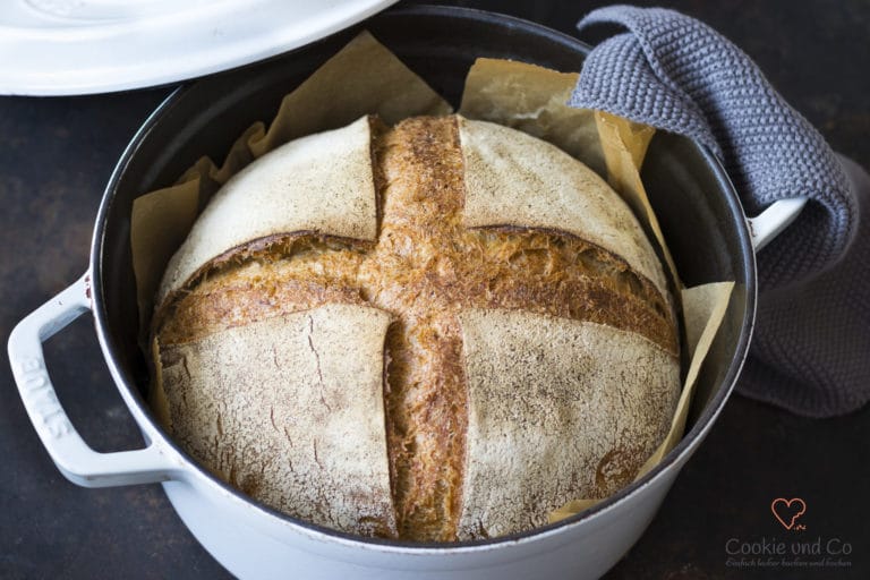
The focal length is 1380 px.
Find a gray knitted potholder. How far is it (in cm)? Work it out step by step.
Location: (760, 176)
Edges: (648, 9), (869, 397)
Span in the image = √((869 - 648)² + (397 - 9)²) = 447 px
Physical span ≈ 19.4 cm
Depth = focal length × physical span / span in the image = 1380 × 19.4 / 447 = 59.9 cm
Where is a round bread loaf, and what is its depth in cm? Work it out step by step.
Location: (416, 333)
Edges: (153, 324), (674, 342)
Span in the image = √((674 - 153)² + (342 - 324)²) = 521 px
Physical span ≈ 20.8 cm
Depth = focal length × physical span / span in the image = 1380 × 20.8 / 521 = 55.1 cm
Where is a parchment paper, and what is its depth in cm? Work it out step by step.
Location: (407, 100)
Edges: (144, 195), (728, 286)
Span in the image = √((728 - 144)² + (286 - 195)²) = 591 px
Physical span ≈ 27.4 cm
Depth = focal length × physical span / span in the image = 1380 × 27.4 / 591 = 64.0 cm
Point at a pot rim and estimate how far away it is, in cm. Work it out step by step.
Location: (392, 544)
Edges: (97, 331), (745, 349)
Span in the image = √((745 - 97)² + (349 - 331)²) = 648 px
Physical span ≈ 24.0 cm
Depth = focal length × physical span / span in the image = 1380 × 24.0 / 648 = 51.1 cm
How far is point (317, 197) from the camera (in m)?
0.574
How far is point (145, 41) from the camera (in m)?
0.611
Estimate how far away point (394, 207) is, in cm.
57.7
